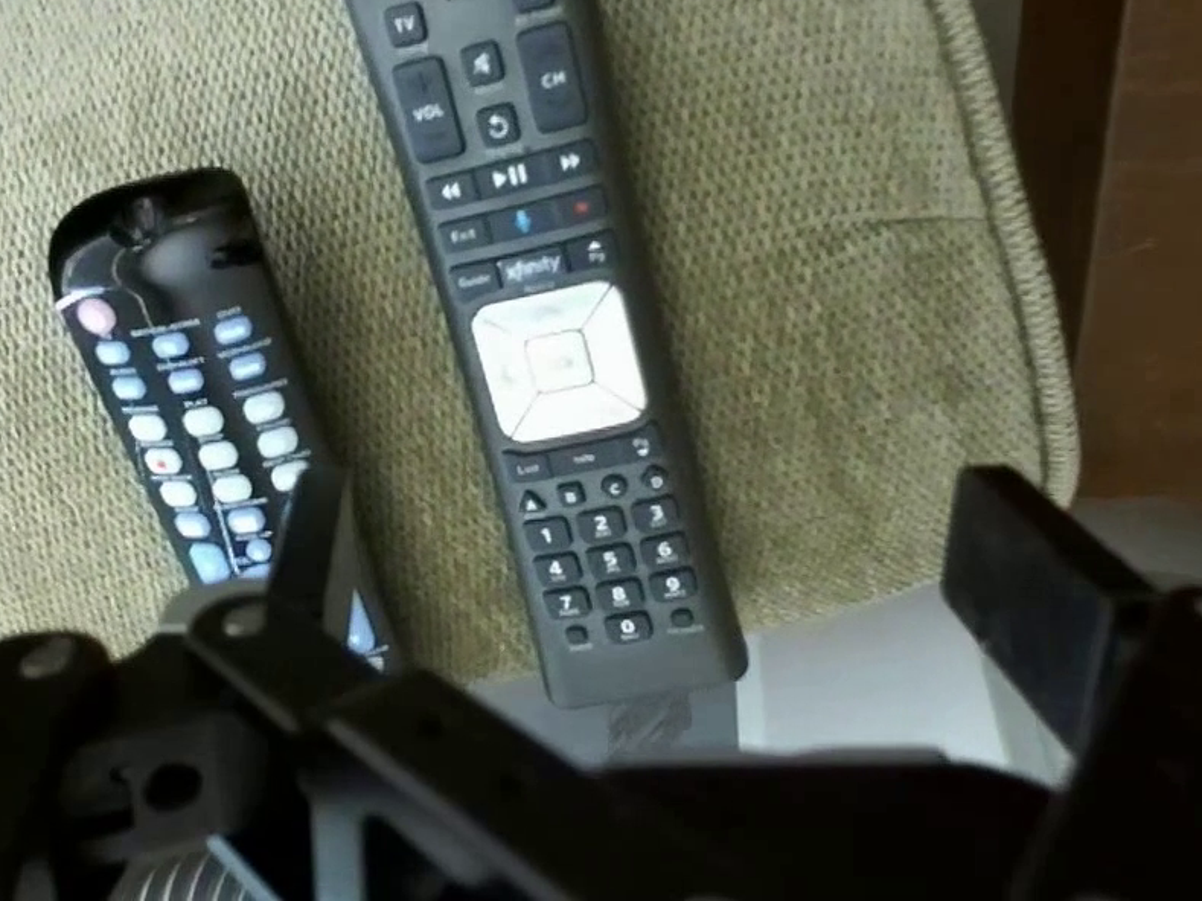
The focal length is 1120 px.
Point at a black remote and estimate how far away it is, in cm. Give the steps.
Location: (476, 14)
Opposite edges: (451, 330), (653, 285)
Apparent size = √((653 − 451)² + (330 − 285)²) = 207 px
Real size ≈ 4.5 cm
Distance = focal length × real size ÷ apparent size = 1120 × 4.5 ÷ 207 = 24.3 cm
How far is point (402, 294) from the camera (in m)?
0.270
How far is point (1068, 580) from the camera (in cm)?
13.1
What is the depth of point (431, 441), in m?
0.282
